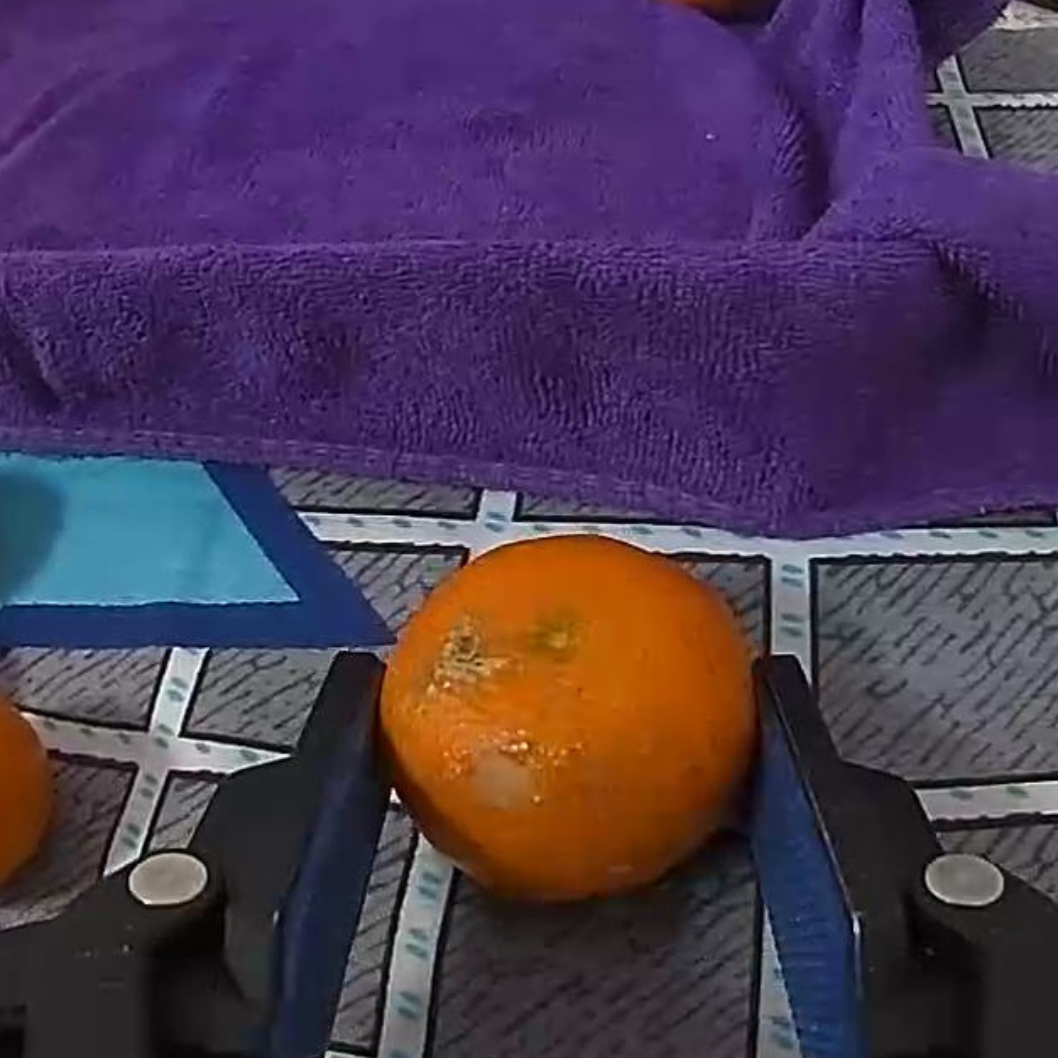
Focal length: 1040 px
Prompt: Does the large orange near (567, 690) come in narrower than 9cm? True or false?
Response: True.

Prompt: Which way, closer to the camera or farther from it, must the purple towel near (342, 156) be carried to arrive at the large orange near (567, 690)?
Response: closer

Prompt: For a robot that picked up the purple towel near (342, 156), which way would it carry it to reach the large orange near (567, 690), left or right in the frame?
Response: right

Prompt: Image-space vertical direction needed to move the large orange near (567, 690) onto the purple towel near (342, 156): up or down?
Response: up

